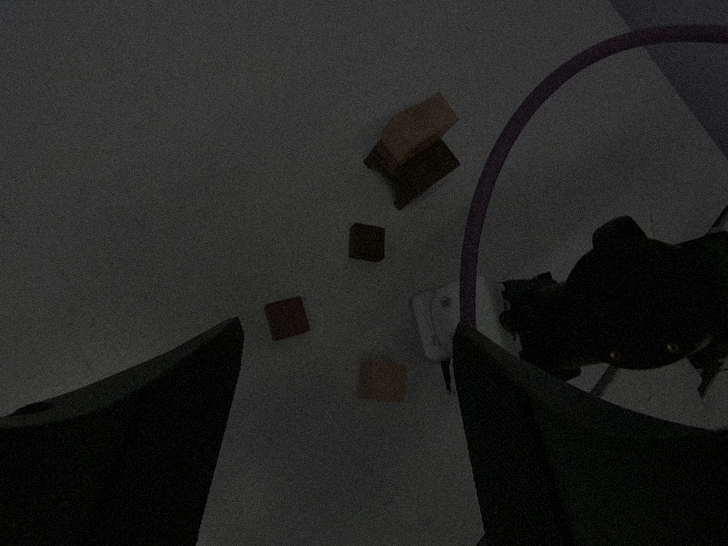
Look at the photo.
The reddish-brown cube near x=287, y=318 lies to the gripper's left.
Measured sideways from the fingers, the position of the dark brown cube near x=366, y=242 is 7 mm to the right.
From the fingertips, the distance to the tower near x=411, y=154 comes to 272 mm.
